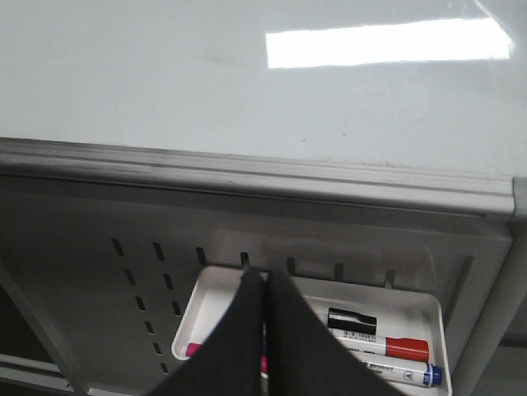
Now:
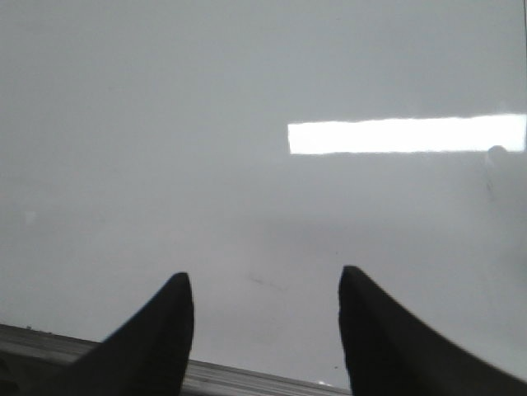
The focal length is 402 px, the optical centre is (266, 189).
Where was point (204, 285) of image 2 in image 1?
[149, 67]
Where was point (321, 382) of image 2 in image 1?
[284, 156]
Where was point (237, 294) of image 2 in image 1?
[188, 74]
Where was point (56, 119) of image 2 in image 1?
out of view
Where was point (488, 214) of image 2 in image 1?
out of view
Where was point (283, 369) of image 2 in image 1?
[242, 147]
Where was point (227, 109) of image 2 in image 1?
out of view
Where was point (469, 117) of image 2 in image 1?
out of view
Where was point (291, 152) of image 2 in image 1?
out of view
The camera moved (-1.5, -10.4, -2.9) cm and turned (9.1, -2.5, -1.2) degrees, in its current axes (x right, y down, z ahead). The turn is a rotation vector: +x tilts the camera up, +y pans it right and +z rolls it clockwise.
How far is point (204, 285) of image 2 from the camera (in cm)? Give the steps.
In image 1: (149, 67)
Lens distortion: small
With the camera's turn undone = (149, 67) rotated by (-9.1, 2.5, 1.2) degrees = (173, 133)
Shift in y = 133 − 285 = -152 px
Pixels from centre = 133 − 189 = -56 px
Depth = (focal length × move down − pixels from centre × move ahead) ÷ shift = (402 × (-10.4) − (-56) × (-2.9)) ÷ (-152) = (-4180.8 − 162.4) ÷ (-152) = -4343.2 ÷ (-152) = 28.6 cm
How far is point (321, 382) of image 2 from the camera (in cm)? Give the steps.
In image 1: (284, 156)
Lens distortion: small
With the camera's turn undone = (284, 156) rotated by (-9.1, 2.5, 1.2) degrees = (302, 221)
Shift in y = 221 − 382 = -161 px
Pixels from centre = 221 − 189 = 32 px
Depth = (focal length × move down − pixels from centre × move ahead) ÷ shift = (402 × (-10.4) − 32 × (-2.9)) ÷ (-161) = (-4180.8 − (-92.8)) ÷ (-161) = -4088 ÷ (-161) = 25.4 cm
